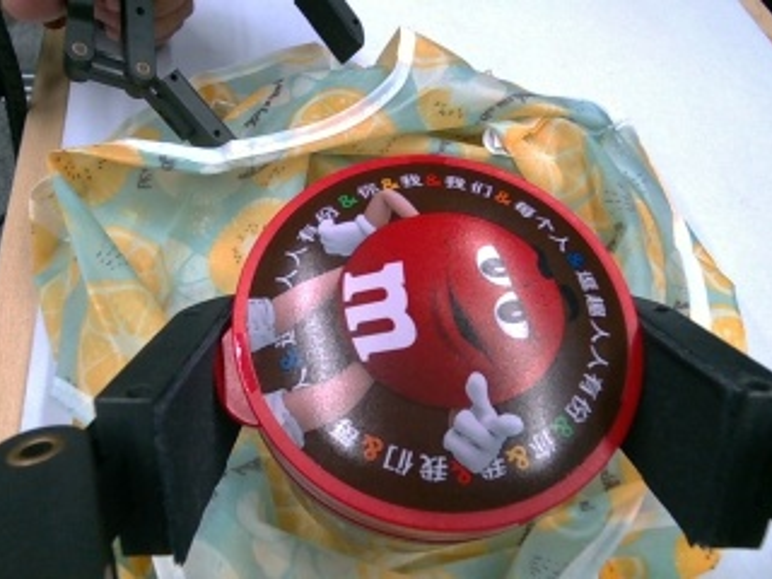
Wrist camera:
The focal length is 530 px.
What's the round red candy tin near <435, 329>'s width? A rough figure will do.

roughly 7 cm

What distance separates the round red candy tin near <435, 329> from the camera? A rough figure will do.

roughly 8 cm

